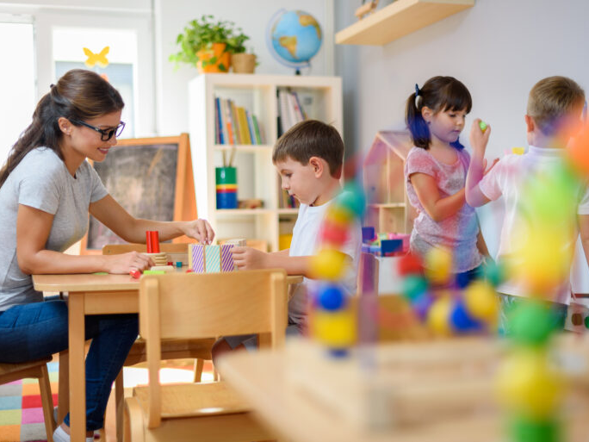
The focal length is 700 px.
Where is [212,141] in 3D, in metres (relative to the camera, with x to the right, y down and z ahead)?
(-0.47, -0.45, 4.01)

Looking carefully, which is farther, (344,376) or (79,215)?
(79,215)

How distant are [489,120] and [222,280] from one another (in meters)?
1.94

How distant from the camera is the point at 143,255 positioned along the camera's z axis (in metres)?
1.93

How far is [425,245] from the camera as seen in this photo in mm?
2123

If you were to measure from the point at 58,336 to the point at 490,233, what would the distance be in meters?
1.86

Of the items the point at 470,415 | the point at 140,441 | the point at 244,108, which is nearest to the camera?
the point at 470,415

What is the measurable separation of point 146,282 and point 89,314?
67 centimetres

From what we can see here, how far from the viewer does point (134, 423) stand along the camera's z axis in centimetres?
142

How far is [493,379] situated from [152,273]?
1.37 metres

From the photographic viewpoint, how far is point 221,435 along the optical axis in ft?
4.72

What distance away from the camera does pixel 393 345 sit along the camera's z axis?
630 mm

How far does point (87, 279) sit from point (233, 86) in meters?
2.58

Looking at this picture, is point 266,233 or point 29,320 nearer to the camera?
point 29,320

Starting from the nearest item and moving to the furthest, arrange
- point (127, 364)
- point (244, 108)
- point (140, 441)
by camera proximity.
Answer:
point (140, 441)
point (127, 364)
point (244, 108)

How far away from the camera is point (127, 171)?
3980mm

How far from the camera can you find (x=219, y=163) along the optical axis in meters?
4.39

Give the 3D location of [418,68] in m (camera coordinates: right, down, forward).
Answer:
(0.64, -0.78, 3.59)

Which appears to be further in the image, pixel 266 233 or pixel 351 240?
pixel 266 233

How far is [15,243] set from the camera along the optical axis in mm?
1951

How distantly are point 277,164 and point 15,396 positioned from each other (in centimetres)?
180

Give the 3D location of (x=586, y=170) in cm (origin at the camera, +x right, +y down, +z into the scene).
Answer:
(17, -3, 41)

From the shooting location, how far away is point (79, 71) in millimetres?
2047
